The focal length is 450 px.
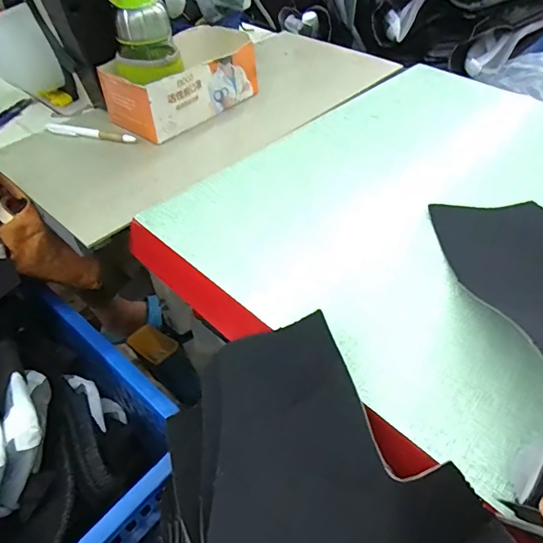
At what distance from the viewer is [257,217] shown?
51.3 centimetres

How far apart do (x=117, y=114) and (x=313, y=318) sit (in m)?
0.406

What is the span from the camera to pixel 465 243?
1.389 ft

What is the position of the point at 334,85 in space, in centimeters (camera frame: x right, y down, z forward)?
(9.8, -29.0, 70.0)

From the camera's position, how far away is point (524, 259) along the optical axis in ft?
1.317

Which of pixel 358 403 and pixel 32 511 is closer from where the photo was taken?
pixel 358 403

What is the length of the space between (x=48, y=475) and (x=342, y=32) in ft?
3.051

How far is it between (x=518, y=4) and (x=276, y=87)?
0.701m

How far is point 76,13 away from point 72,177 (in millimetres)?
192

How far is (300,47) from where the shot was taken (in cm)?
75.3

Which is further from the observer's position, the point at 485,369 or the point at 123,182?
the point at 123,182

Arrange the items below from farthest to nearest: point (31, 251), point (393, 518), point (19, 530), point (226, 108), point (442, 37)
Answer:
1. point (442, 37)
2. point (226, 108)
3. point (31, 251)
4. point (19, 530)
5. point (393, 518)

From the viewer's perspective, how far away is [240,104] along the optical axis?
0.623 m

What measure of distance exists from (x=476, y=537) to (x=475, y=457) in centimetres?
4.6

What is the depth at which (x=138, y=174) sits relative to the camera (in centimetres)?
50.5

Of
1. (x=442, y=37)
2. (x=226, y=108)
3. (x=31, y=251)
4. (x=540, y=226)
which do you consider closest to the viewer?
(x=540, y=226)

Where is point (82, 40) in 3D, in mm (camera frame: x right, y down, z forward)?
(-229, -280, 545)

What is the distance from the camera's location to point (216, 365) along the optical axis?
387 mm

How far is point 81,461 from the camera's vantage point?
1.529 ft

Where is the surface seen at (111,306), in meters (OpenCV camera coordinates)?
(-0.388, 0.086, 1.087)

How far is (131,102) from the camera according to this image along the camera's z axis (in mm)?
539

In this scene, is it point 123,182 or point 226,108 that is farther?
point 226,108

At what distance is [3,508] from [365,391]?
380 millimetres
